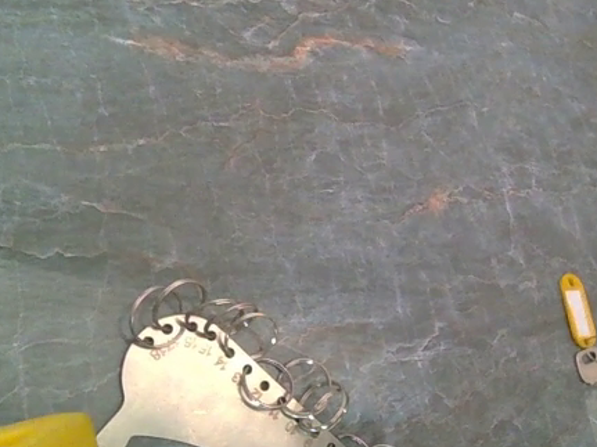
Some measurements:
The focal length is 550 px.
Which way, right or left, should the robot turn its wrist to bring the key at (590, 367) to the middle of the picture? Answer: Right.
From the wrist camera's view, which side of the key at (590, 367) faces away from the gripper: right or left? Answer: Right.
